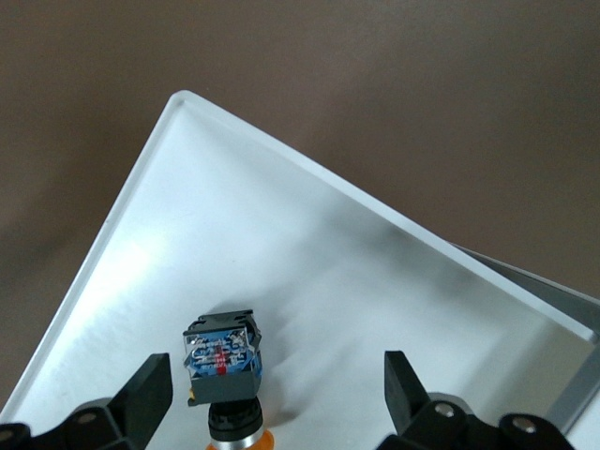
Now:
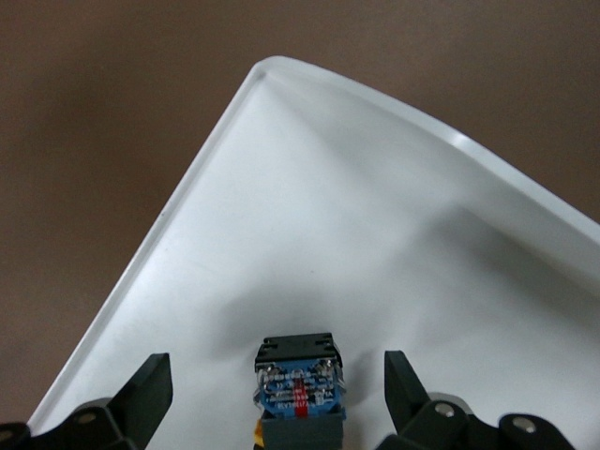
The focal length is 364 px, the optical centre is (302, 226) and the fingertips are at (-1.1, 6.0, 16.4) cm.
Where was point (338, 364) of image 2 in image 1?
[251, 332]
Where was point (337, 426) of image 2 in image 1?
[250, 380]
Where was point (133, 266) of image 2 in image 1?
[88, 262]
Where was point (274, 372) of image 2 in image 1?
[198, 341]
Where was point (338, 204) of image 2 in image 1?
[251, 206]
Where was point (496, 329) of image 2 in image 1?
[384, 300]
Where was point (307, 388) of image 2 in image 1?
[224, 353]
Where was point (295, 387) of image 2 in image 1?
[215, 352]
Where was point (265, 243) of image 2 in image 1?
[194, 238]
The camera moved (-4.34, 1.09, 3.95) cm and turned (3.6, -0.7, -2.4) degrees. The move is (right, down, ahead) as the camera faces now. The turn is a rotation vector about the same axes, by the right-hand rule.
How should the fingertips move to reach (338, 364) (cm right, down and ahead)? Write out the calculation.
Match in image 1: (251, 332)
Lens distortion: small
Without the rotation = (251, 332) rotated by (-3.6, 0.7, 2.4) degrees = (250, 355)
Disparity in x = 250 - 338 = -88 px
Pixels from centre = 250 - 302 = -52 px
Depth = (focal length * move right - pixels from centre * move ahead) / disparity = (364 * (-4.34) - (-52) * 3.95) / (-88) = (-1579.76 - (-205.4)) / (-88) = -1374.36 / (-88) = 15.6 cm
Right of the camera = (x - centre x) * depth / focal length = (338 - 302) * 15.6 / 364 = 1.5 cm
Down from the camera = (y - centre y) * depth / focal length = (364 - 226) * 15.6 / 364 = 5.9 cm
Offset = (right, down, depth) - fingertips = (1.5, 5.9, 15.6) - (-1.1, 6.0, 16.4) = (2.6, -0.1, -0.8) cm
Is that point where the fingertips would close? maybe
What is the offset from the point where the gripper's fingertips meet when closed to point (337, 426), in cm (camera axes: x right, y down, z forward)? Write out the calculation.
Match in image 1: (250, 380)
Lens distortion: small
Without the rotation = (250, 380) rotated by (-3.6, 0.7, 2.4) degrees = (246, 405)
Disparity in x = 246 - 337 = -91 px
Pixels from centre = 246 - 302 = -56 px
Depth = (focal length * move right - pixels from centre * move ahead) / disparity = (364 * (-4.34) - (-56) * 3.95) / (-91) = (-1579.76 - (-221.2)) / (-91) = -1358.56 / (-91) = 14.9 cm
Right of the camera = (x - centre x) * depth / focal length = (337 - 302) * 14.9 / 364 = 1.4 cm
Down from the camera = (y - centre y) * depth / focal length = (426 - 226) * 14.9 / 364 = 8.2 cm
Offset = (right, down, depth) - fingertips = (1.4, 8.2, 14.9) - (-1.1, 6.0, 16.4) = (2.5, 2.2, -1.5) cm
Is that point where the fingertips would close? no
